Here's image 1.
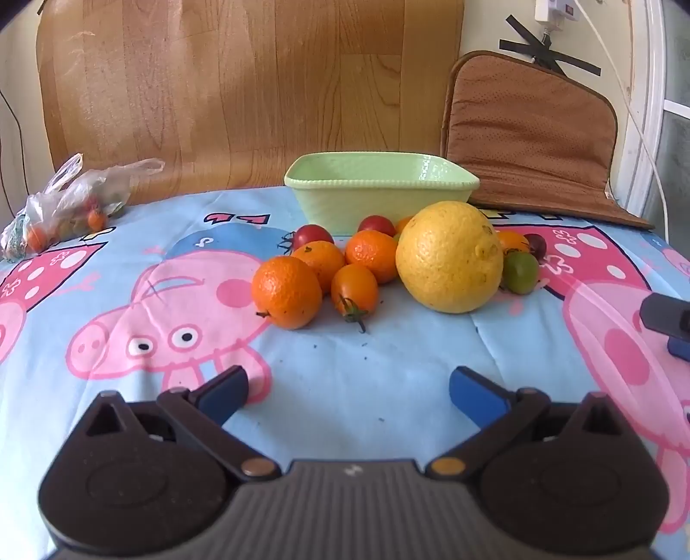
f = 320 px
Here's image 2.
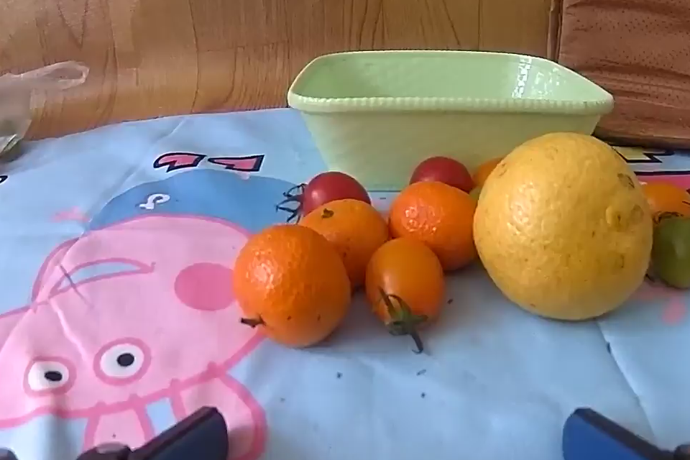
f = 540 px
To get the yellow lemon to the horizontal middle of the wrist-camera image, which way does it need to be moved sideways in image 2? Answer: left
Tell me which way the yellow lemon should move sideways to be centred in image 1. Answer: left
